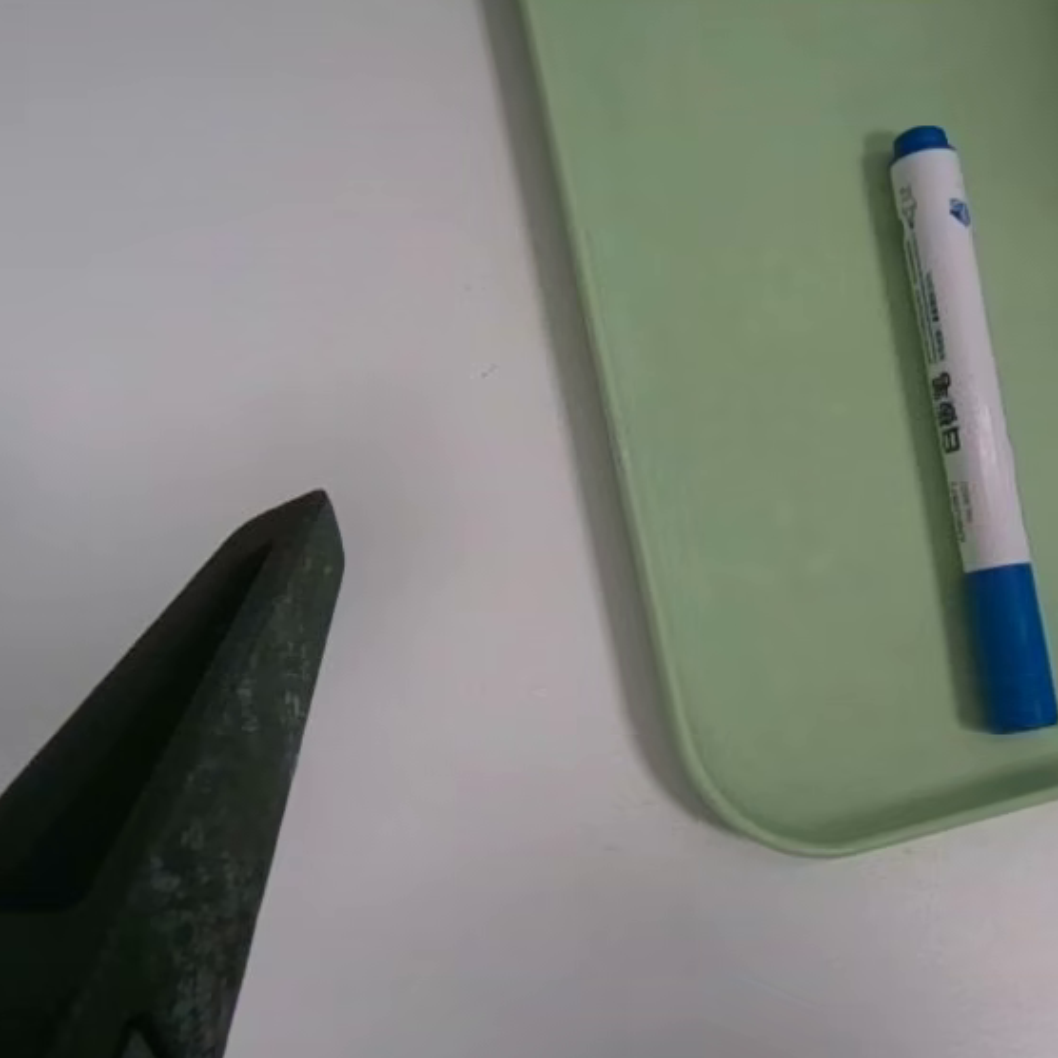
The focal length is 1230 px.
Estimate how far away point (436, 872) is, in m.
0.257
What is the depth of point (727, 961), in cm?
26.9
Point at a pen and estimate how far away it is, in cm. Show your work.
Location: (973, 425)
Edge pixels: (921, 126), (1023, 730)
Size in pixels = √((1023 - 921)² + (730 - 126)²) = 613 px
True size ≈ 14.3 cm
Depth = focal length × true size / size in pixels = 1230 × 14.3 / 613 = 28.7 cm
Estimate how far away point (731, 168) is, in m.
0.293
